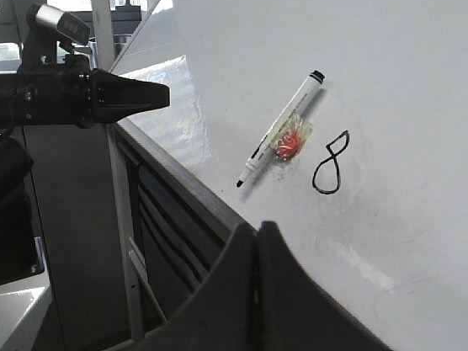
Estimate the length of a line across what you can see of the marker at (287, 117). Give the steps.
Real size: about 14.5 cm
Opposite edges: (238, 186), (320, 73)
Size in the image = sqrt((320 - 238)^2 + (186 - 73)^2) = 140 px
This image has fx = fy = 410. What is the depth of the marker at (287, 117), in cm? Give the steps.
Depth = focal length * real size / size in the image = 410 * 14.5 / 140 = 42.5 cm
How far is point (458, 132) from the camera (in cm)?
29.8
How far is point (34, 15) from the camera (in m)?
0.404
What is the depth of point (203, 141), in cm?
53.4
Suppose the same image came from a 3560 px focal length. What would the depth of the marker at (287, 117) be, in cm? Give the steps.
Depth = focal length * real size / size in the image = 3560 * 14.5 / 140 = 368.7 cm
